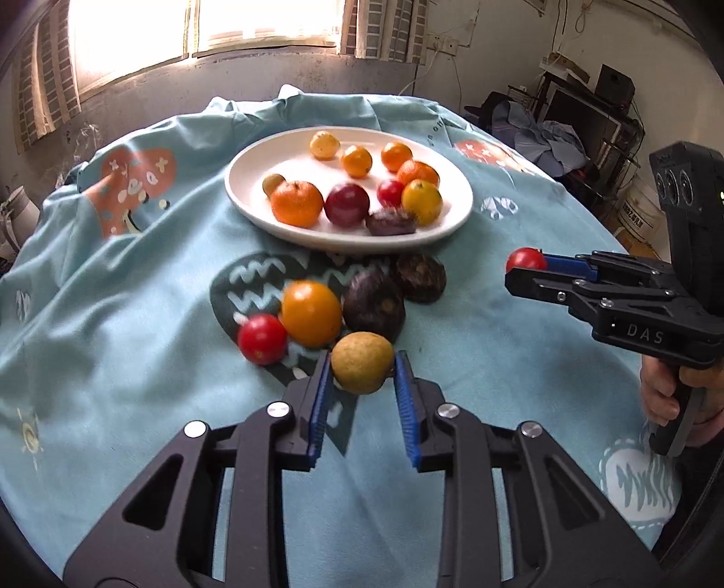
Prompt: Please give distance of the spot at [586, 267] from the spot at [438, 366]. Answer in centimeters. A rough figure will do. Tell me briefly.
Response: Estimated: 12 cm.

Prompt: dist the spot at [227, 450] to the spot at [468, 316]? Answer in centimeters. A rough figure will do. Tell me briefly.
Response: Best guess: 18 cm.

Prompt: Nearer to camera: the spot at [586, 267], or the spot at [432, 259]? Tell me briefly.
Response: Closer: the spot at [586, 267]

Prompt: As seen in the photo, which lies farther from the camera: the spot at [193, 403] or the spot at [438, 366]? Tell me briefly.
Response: The spot at [438, 366] is deeper.

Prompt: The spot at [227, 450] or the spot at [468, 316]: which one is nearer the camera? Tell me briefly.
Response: The spot at [227, 450] is closer.

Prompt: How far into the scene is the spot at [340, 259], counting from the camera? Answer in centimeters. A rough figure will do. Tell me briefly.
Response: Roughly 22 cm from the viewpoint.

